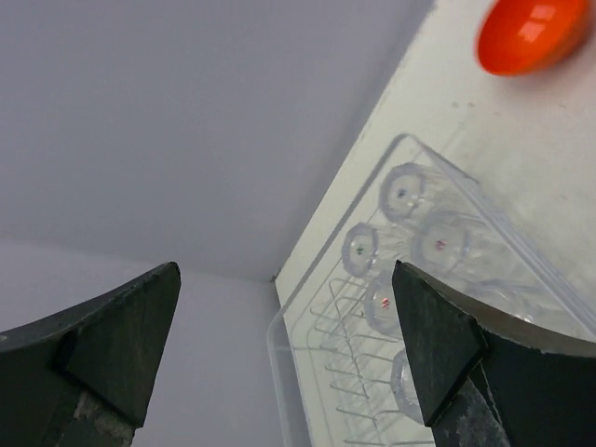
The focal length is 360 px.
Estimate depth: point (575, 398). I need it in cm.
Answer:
It's 5.5 centimetres away.
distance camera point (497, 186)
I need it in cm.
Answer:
41.5 centimetres or so.
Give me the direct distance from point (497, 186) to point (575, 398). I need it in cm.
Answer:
Roughly 40.9 centimetres.
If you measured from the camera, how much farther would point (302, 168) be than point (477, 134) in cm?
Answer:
29.8 centimetres, approximately.
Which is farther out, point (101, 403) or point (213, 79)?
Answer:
Looks like point (213, 79).
